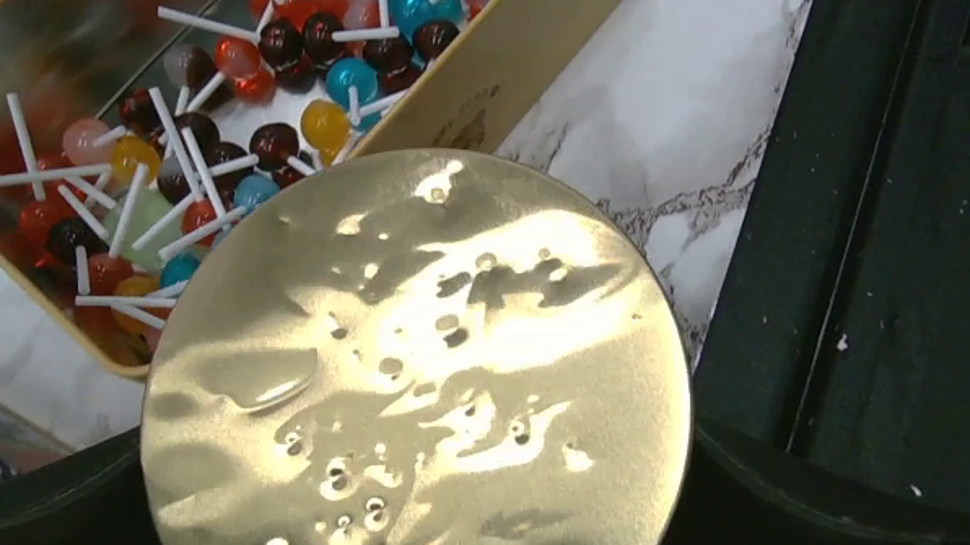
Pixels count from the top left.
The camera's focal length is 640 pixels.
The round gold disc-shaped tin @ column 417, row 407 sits 64 mm from the gripper's fingertips.
